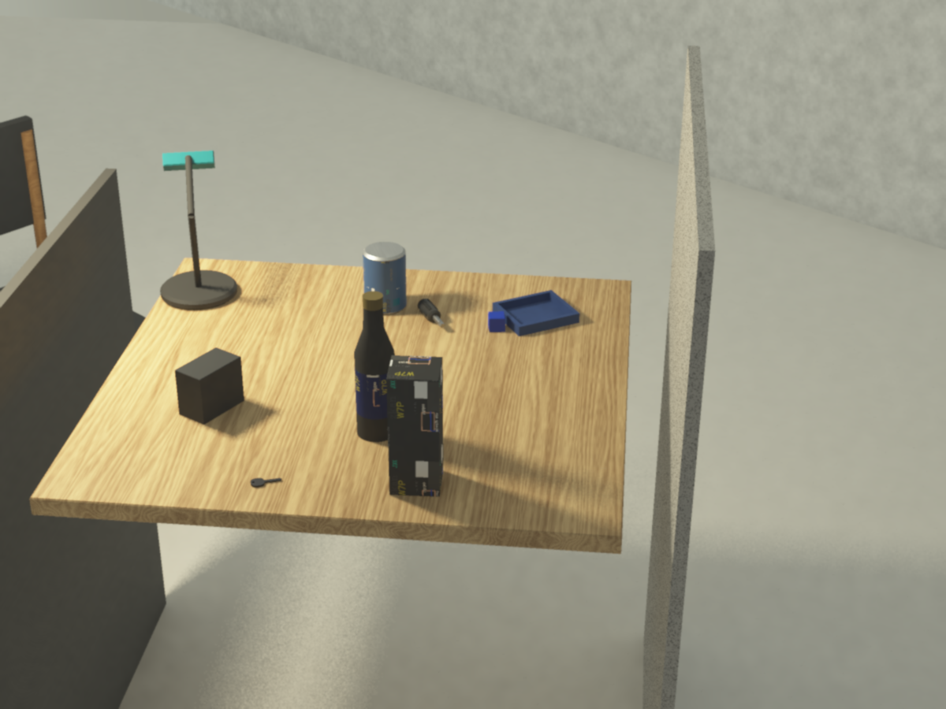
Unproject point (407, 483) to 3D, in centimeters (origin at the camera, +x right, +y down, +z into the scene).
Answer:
(-9.3, 18.2, 215.5)

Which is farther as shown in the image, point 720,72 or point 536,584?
point 720,72

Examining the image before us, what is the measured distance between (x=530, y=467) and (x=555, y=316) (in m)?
0.48

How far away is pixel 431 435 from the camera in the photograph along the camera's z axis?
2.12m

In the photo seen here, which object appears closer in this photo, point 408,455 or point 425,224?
point 408,455

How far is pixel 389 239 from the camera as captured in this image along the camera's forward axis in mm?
4934

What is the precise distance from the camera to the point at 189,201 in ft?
8.55

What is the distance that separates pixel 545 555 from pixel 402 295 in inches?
39.49

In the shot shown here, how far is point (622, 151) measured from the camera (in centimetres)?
563.1

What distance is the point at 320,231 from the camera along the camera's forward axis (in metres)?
4.99

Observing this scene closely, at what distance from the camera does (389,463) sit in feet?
7.02

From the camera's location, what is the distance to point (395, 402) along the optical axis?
2.09 meters

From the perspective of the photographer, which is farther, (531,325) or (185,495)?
(531,325)

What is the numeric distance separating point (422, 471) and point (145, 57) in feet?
15.92

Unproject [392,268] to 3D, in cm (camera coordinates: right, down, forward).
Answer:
(-13.8, -14.8, 261.2)

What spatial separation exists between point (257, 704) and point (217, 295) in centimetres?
85.5

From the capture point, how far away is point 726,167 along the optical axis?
17.595ft
